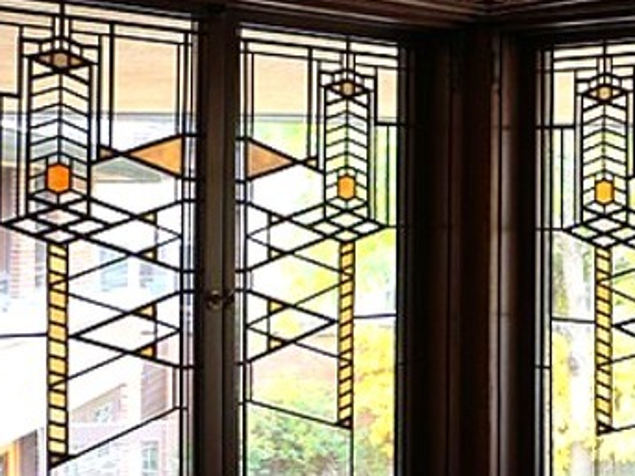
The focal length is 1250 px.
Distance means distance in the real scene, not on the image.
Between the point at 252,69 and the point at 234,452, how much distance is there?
2.55 ft

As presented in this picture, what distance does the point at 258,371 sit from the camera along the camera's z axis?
8.52ft

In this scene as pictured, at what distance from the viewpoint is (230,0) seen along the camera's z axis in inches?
98.0

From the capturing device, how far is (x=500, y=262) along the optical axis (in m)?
2.77

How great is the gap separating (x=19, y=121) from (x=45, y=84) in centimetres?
8

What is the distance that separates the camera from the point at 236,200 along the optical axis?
8.38 feet

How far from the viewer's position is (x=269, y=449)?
262 centimetres

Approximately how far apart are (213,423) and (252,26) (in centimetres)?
80

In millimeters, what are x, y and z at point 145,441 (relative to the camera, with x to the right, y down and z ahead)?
(-330, 395, 2480)

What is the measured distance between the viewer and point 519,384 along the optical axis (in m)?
2.79

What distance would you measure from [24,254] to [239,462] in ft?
1.98

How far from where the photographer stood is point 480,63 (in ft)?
9.08

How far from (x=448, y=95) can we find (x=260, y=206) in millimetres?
517

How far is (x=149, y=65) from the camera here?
2.47m

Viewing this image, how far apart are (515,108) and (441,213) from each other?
0.29 meters

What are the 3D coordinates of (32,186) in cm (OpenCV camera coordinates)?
(-51, -9, 235)

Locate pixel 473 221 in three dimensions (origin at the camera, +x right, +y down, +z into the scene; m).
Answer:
(0.35, -0.04, 2.78)

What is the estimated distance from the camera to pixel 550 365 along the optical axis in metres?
2.76
